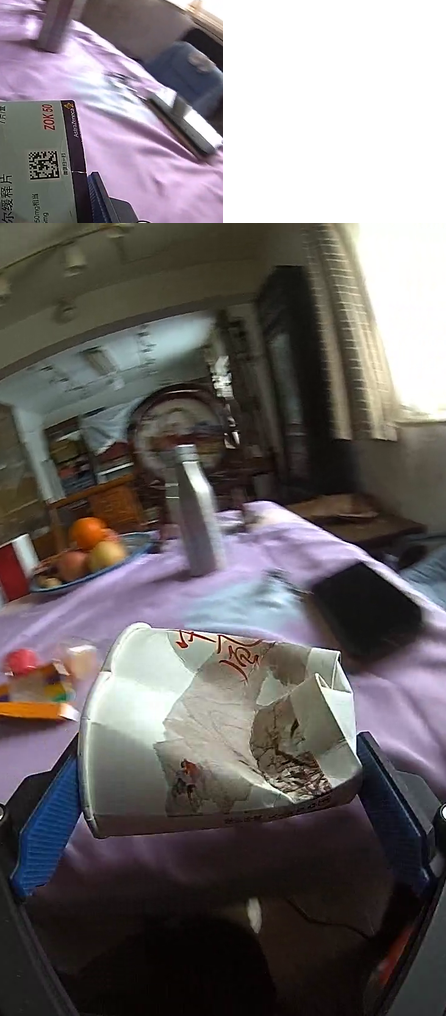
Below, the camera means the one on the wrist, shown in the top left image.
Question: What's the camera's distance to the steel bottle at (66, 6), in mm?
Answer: 457 millimeters

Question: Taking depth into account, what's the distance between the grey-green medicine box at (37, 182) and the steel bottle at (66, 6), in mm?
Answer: 431 millimeters

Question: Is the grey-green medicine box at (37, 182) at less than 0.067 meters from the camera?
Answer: no

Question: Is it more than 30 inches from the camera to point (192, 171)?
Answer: no

